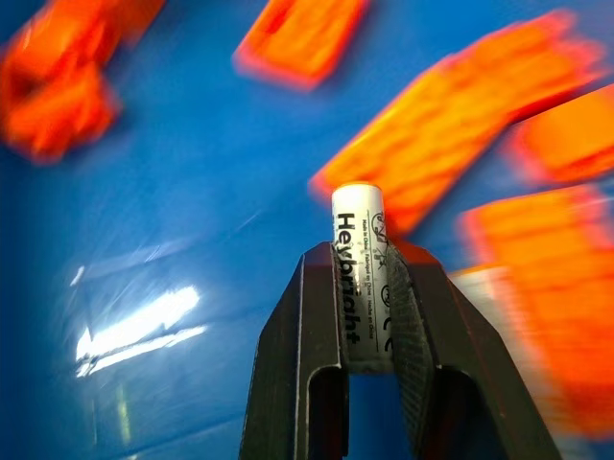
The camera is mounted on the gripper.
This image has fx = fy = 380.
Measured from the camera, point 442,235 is 11.6 centimeters away.
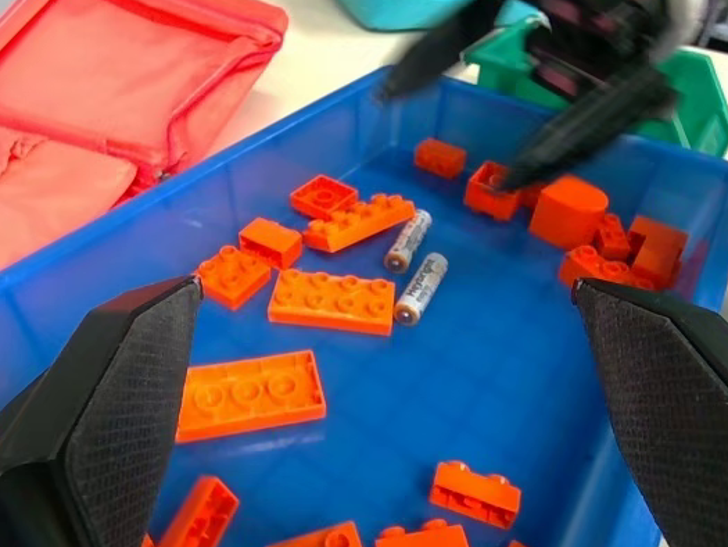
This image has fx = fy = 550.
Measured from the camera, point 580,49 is 22.3 centimeters away.
